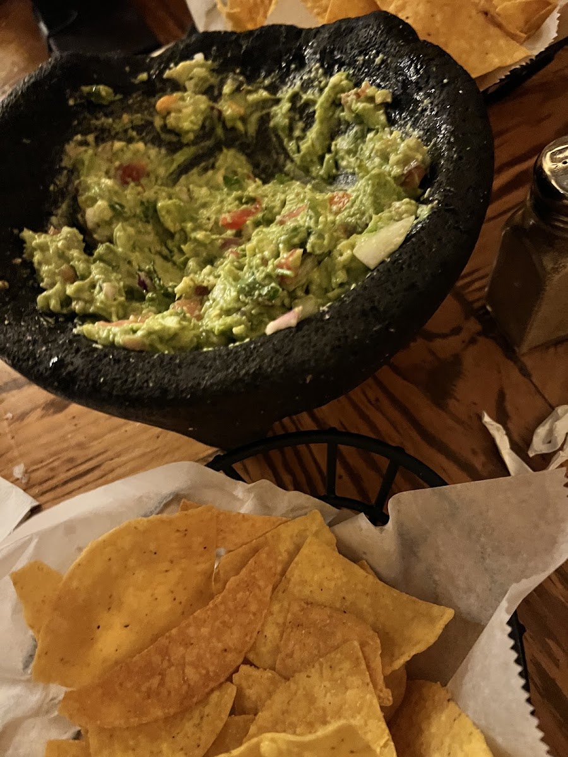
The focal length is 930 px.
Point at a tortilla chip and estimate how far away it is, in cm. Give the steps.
Position in the image: (180, 658)
Edge pixels: (82, 726), (274, 573)
Size in the image = sqrt((274 - 82)^2 + (726 - 573)^2) = 246 px
True size: about 8.1 cm
Distance from the camera = focal length * true size / size in the image = 930 * 8.1 / 246 = 30.6 cm
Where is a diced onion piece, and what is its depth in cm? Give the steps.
Position in the image: (382, 242)
Edge pixels: (359, 260), (413, 219)
Size in the image = sqrt((413 - 359)^2 + (260 - 219)^2) = 68 px
True size: about 2.1 cm
Distance from the camera = focal length * true size / size in the image = 930 * 2.1 / 68 = 28.7 cm
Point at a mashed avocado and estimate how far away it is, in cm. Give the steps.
Position in the image: (221, 216)
Edge pixels: (39, 280), (421, 144)
Size in the image = sqrt((421 - 39)^2 + (280 - 144)^2) = 405 px
True size: about 14.4 cm
Distance from the camera = focal length * true size / size in the image = 930 * 14.4 / 405 = 33.1 cm
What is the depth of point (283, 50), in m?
0.360
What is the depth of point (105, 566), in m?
0.301
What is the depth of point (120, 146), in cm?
35.4
